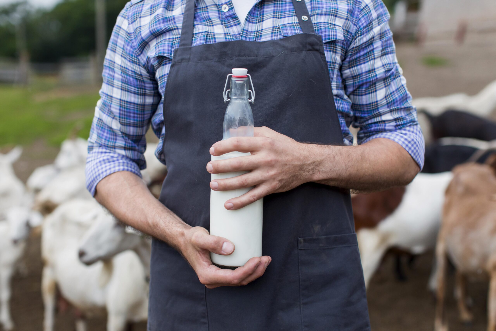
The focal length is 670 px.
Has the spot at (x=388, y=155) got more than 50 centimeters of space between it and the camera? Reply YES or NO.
YES.
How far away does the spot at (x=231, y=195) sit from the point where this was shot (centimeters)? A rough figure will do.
106 centimeters from the camera.
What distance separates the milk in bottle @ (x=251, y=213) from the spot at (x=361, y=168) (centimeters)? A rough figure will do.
Around 22 centimeters.
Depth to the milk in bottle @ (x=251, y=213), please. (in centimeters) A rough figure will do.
108 centimeters or so.
